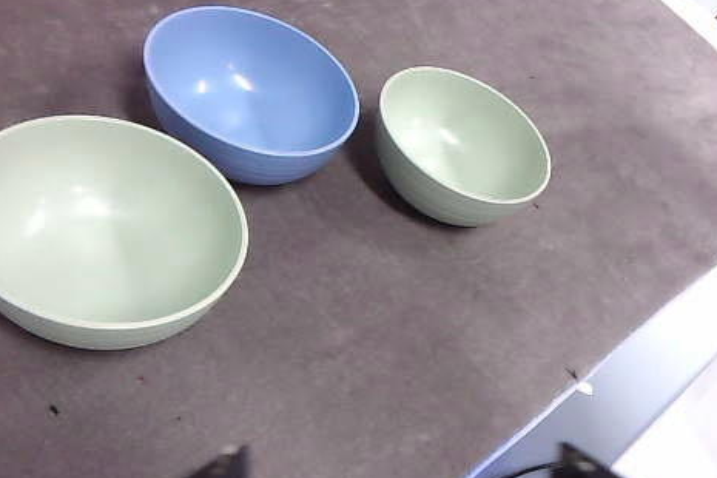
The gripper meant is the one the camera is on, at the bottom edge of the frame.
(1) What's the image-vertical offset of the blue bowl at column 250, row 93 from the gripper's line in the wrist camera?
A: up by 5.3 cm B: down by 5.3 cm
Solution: A
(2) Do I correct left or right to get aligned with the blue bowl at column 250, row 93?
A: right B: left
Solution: B
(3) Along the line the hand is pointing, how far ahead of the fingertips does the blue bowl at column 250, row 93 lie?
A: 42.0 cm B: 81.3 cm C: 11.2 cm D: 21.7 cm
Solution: A
